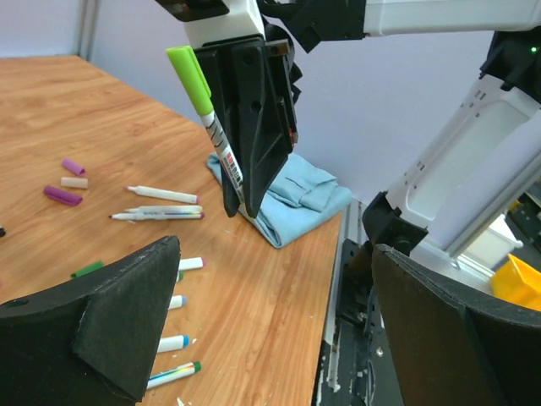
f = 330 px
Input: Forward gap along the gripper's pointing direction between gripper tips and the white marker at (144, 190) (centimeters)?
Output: 23.7 centimeters ahead.
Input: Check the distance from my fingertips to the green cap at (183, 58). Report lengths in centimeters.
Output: About 11.4 centimeters straight-line.
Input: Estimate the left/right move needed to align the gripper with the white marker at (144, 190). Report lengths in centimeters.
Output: Probably 19.5 centimeters left.
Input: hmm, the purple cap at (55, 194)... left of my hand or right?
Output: Left, I think.
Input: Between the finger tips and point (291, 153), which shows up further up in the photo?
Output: In the photo, point (291, 153) appears further up.
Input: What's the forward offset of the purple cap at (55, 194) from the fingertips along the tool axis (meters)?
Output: 0.179 meters more.
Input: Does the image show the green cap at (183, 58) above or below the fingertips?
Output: The green cap at (183, 58) appears above the fingertips in the image.
